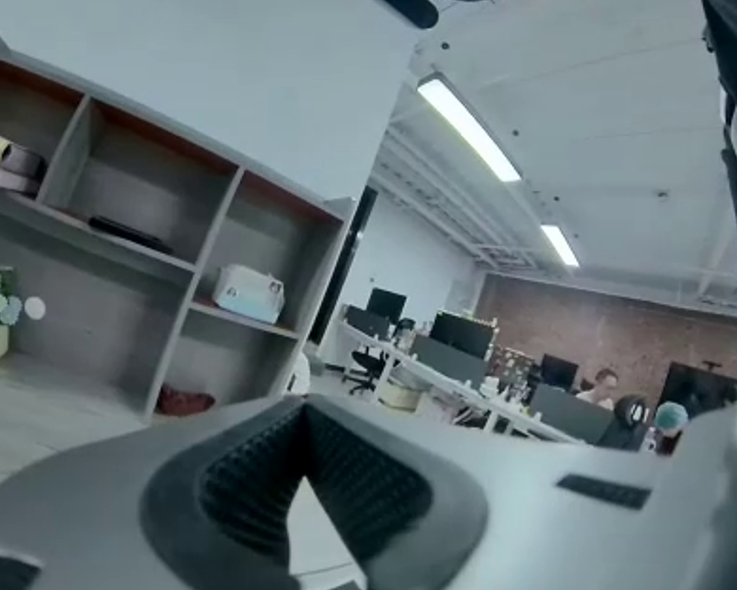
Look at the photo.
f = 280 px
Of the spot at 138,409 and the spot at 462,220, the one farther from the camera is the spot at 462,220.
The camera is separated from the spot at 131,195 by 42 cm.
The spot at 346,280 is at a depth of 390 cm.
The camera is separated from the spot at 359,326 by 363 cm.
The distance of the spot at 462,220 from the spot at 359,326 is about 227 cm.
